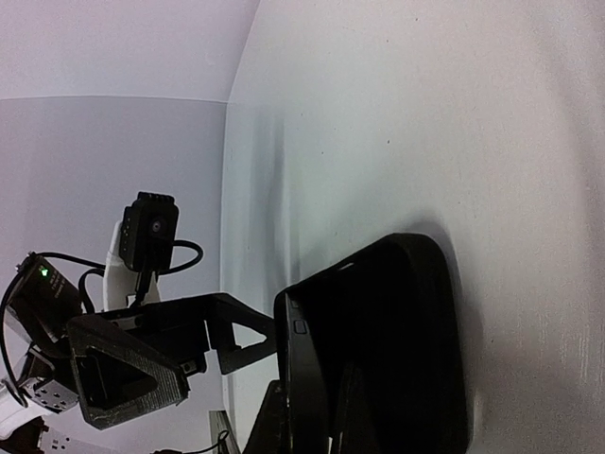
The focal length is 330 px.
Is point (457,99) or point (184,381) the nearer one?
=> point (457,99)
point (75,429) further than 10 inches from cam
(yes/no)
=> yes
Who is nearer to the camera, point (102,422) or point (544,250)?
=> point (544,250)
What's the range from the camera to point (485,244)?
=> 2.9 inches
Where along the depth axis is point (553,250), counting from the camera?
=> 2.1 inches
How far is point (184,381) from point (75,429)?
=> 29.8 inches
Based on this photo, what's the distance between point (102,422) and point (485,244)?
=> 7.7 inches
